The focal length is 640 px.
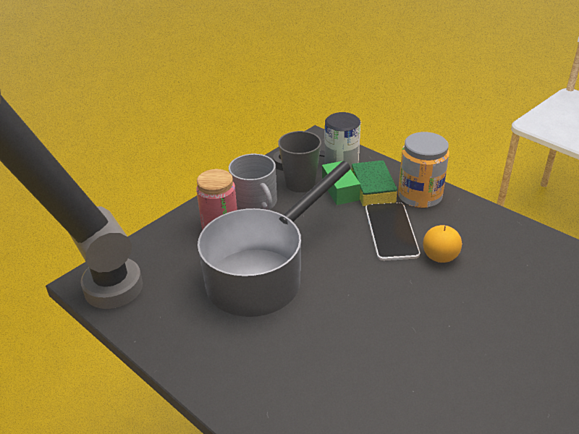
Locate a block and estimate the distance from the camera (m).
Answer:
(343, 186), 1.251 m

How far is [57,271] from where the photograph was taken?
7.970ft

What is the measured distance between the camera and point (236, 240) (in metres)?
1.147

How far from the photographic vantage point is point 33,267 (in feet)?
8.034

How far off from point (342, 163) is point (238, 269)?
0.889 feet

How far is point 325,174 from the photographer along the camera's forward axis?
1305 mm

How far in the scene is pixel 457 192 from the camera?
1.295 meters

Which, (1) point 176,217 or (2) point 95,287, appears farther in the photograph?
(1) point 176,217

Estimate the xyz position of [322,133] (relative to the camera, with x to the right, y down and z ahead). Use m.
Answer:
(0.077, -0.195, 1.490)

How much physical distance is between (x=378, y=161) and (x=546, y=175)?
5.508 feet

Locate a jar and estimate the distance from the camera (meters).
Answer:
(215, 194), 1.140 meters

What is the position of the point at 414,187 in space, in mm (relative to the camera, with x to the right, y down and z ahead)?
(240, -56, 1228)

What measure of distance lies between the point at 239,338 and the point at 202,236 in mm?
184

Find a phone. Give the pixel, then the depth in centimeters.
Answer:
[391,231], 119.1 centimeters

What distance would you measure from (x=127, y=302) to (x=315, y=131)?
2.115 ft

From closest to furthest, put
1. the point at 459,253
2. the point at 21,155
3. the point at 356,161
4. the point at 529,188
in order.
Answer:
the point at 21,155 → the point at 459,253 → the point at 356,161 → the point at 529,188

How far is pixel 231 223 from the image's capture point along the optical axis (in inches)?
44.18

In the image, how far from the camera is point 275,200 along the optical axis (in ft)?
4.182

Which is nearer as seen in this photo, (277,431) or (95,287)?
(277,431)

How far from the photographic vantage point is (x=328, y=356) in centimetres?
97.7
